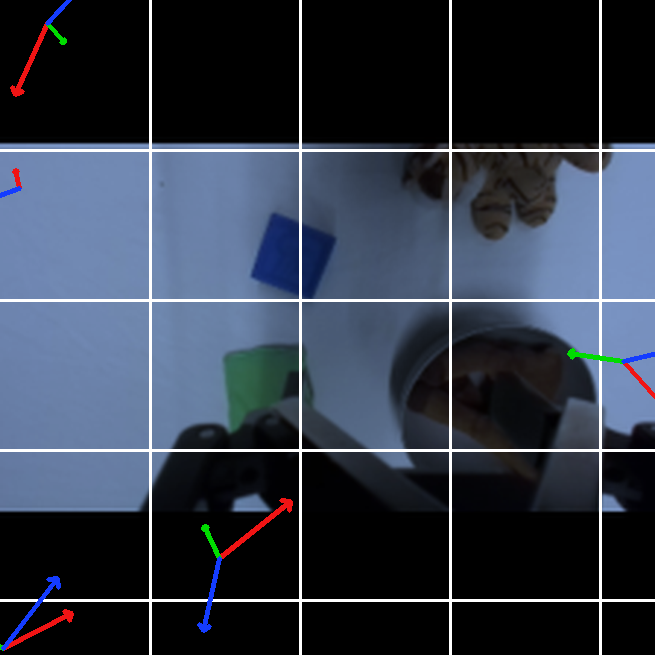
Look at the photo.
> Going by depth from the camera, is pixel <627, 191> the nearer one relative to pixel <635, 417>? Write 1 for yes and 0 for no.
1
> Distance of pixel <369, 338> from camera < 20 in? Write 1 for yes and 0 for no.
1
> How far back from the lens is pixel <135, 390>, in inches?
Roughly 14.6 in.
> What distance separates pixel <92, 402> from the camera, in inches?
Roughly 14.7 in.
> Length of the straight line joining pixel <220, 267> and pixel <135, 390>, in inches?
Roughly 6.3 in.
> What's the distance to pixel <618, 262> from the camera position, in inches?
Roughly 13.9 in.
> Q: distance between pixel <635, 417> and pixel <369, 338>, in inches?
Roughly 12.6 in.
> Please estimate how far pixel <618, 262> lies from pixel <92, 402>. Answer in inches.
Roughly 22.0 in.
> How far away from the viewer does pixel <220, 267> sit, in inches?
Roughly 13.5 in.
